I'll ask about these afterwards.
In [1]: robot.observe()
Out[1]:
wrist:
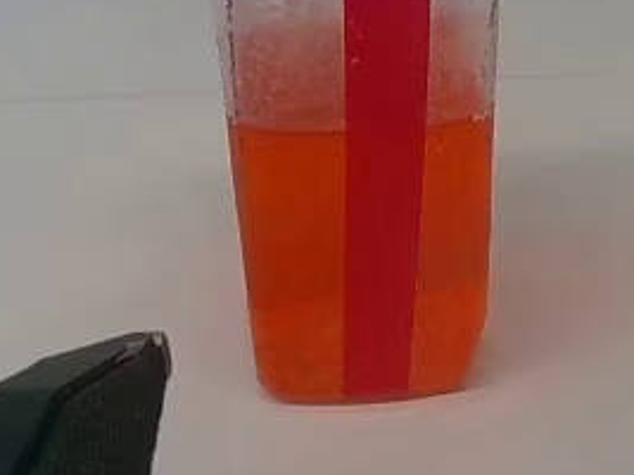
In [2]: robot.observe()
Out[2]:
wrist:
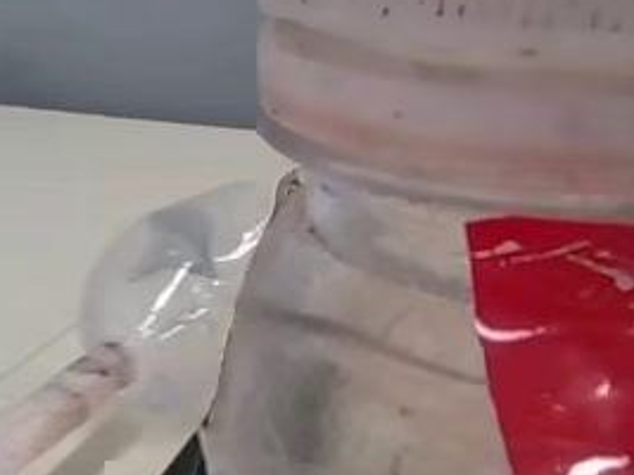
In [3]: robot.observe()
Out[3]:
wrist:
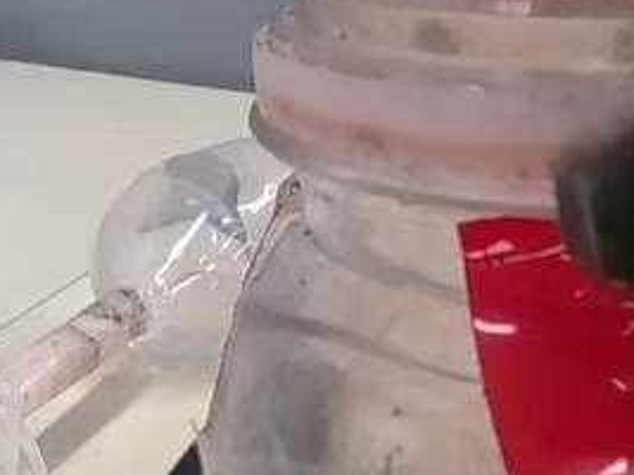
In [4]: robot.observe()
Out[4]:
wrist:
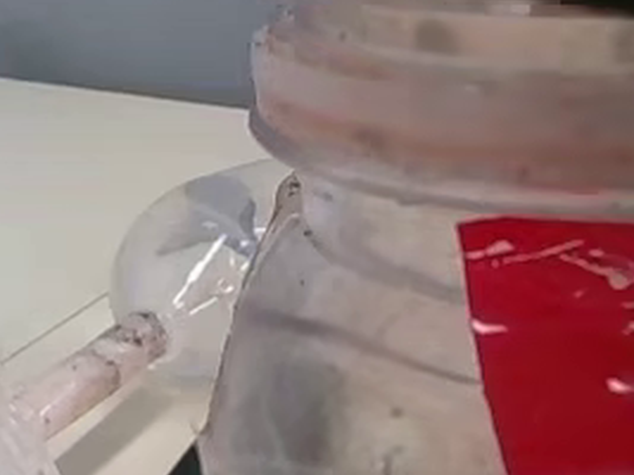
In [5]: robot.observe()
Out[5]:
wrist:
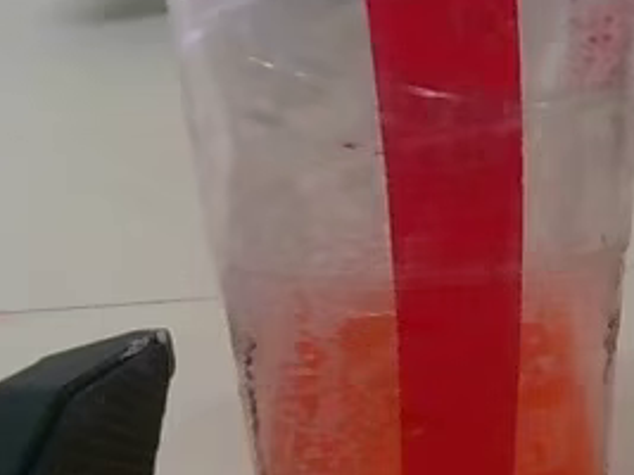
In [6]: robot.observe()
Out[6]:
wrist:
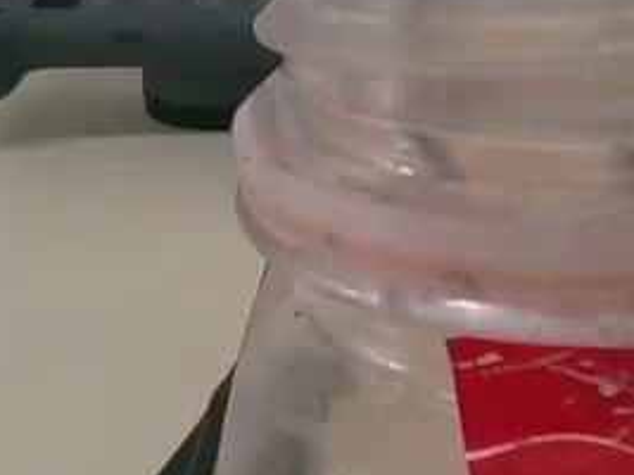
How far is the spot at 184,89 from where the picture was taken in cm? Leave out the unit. 41.5
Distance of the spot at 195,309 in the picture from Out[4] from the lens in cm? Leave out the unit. 29.1
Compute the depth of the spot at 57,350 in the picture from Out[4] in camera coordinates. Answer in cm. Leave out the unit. 34.5
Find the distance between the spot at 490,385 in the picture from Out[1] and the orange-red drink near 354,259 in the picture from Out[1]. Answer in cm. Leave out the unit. 3.6
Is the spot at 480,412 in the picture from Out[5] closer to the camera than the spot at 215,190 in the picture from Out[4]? Yes.
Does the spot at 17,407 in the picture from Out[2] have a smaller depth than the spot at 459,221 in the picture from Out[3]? No.
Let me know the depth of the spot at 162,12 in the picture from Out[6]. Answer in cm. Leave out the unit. 39.4
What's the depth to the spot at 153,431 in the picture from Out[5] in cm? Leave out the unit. 10.0
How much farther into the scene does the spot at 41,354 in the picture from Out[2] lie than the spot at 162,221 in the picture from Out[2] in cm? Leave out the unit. 5.7
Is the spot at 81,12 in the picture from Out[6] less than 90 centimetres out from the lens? Yes.
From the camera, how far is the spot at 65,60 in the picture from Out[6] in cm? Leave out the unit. 38.8
